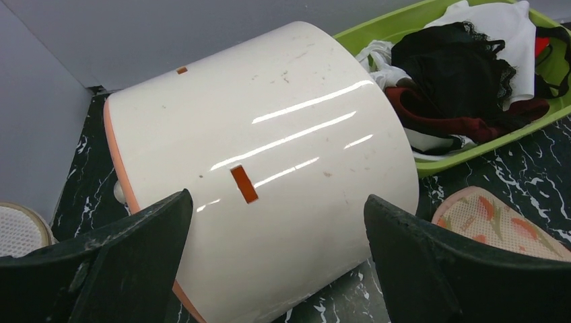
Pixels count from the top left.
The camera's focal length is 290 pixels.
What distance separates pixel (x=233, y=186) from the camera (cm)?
16.4
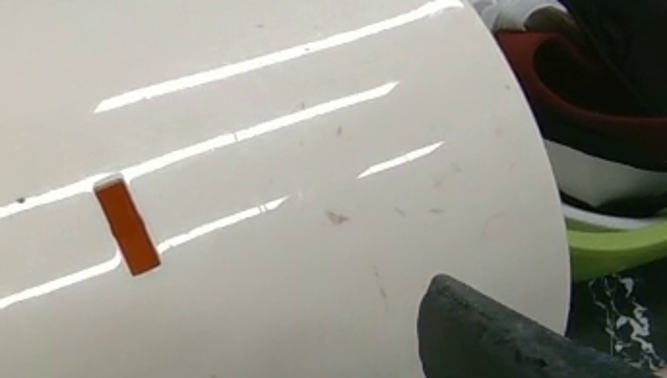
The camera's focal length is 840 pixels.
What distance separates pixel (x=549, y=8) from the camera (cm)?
45.3
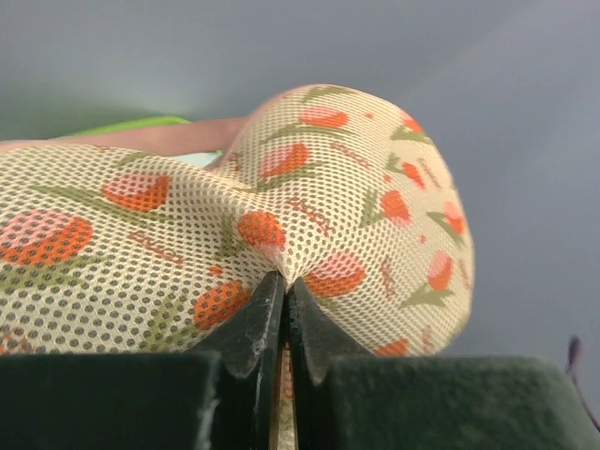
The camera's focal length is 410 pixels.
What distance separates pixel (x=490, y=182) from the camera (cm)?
75.0
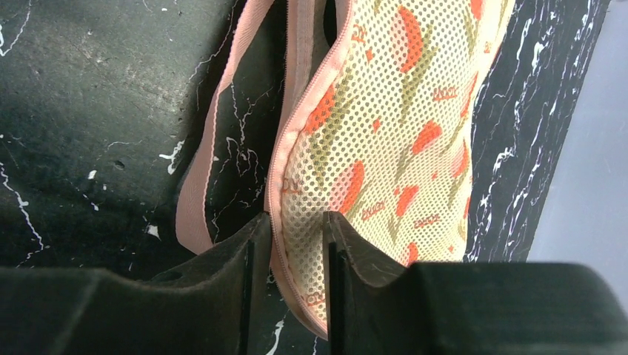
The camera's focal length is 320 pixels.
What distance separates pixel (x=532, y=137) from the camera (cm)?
44.1
